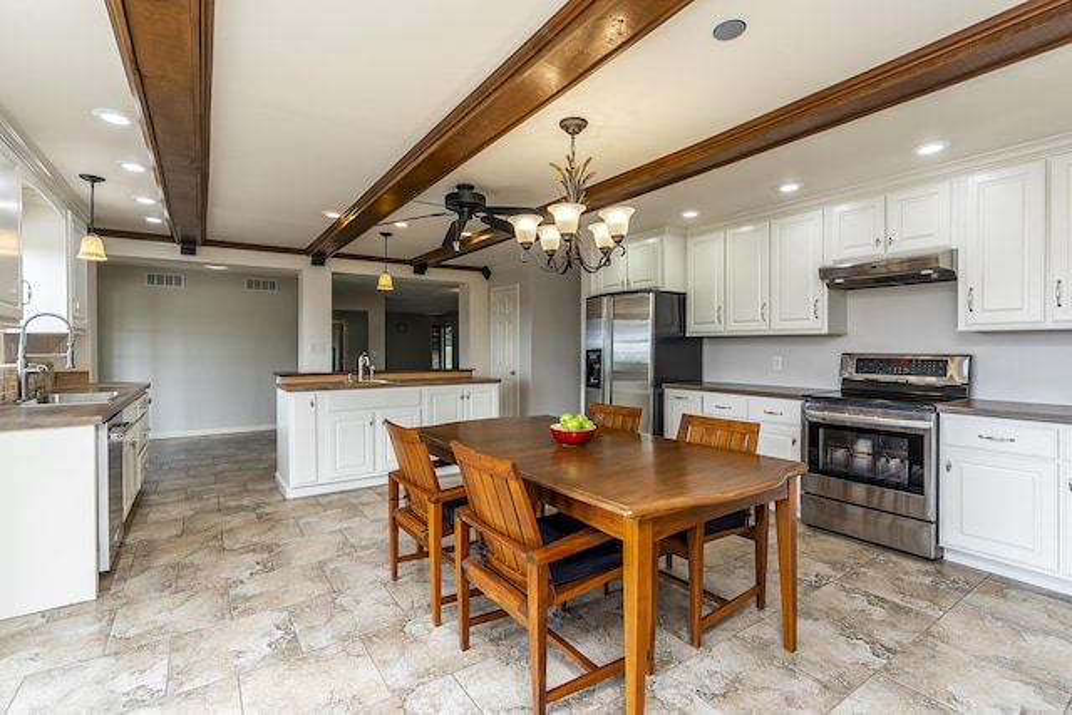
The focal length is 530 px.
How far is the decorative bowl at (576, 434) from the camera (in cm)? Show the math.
Edge pixels: (550, 432), (593, 436)
Physical size ≈ 20.8 cm
Size in pixels = √((593 − 550)² + (436 − 432)²) = 43 px
Depth = focal length × physical size ÷ size in pixels = 530 × 20.8 ÷ 43 = 256.4 cm
